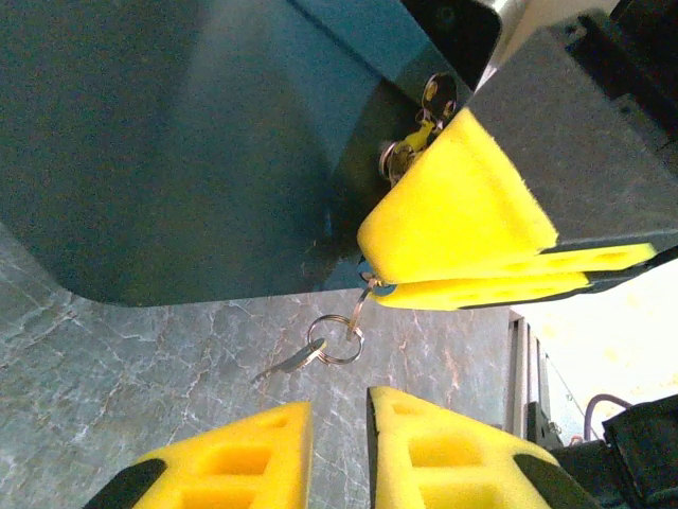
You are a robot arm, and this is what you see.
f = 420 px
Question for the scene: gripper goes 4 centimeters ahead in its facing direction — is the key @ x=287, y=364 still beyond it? Yes.
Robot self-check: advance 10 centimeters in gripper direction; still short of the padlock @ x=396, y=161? No.
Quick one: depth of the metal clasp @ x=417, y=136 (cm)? 11.8
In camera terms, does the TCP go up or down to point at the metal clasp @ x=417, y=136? up
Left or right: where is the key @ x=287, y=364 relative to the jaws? left
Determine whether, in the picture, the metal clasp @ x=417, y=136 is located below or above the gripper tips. Above.
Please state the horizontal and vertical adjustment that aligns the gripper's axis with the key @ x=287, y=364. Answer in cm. left by 2.5, then down by 6.3
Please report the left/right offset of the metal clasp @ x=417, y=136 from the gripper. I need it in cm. right by 2.2
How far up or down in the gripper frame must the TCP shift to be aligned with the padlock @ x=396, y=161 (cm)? up by 4.5
